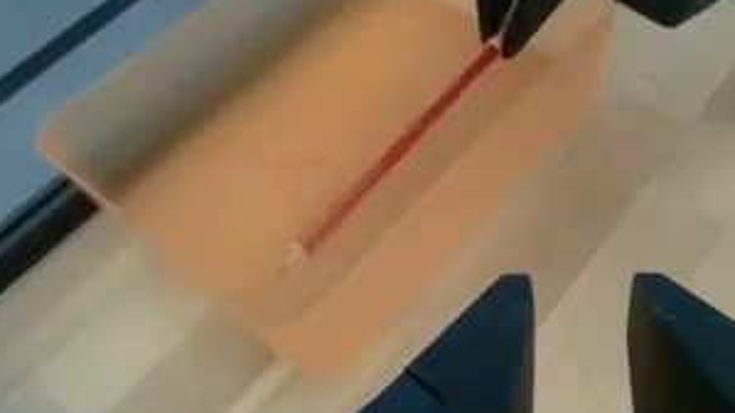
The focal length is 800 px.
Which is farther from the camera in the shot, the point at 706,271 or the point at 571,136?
the point at 571,136

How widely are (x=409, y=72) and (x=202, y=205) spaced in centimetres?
14.3

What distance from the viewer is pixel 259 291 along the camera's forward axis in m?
0.418

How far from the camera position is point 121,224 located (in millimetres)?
460

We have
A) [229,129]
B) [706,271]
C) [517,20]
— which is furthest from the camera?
[229,129]

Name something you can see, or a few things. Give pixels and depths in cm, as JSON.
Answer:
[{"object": "orange bin", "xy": [217, 192], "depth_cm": 46.1}]

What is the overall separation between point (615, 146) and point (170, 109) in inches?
9.88

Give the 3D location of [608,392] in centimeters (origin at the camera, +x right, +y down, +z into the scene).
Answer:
(10.9, 8.4, 34.9)

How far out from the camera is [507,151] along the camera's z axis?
16.68 inches

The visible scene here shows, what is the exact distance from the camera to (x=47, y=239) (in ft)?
1.497

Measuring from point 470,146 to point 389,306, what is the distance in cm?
9.1

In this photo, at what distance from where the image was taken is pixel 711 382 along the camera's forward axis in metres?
0.070

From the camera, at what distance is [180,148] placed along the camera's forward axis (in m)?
0.483

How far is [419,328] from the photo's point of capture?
0.387 m

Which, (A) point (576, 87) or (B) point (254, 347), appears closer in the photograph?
(B) point (254, 347)

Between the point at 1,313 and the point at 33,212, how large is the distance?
54 mm

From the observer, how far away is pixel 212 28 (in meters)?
0.471

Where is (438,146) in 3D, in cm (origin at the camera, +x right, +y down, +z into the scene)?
(4.2, -3.4, 45.2)
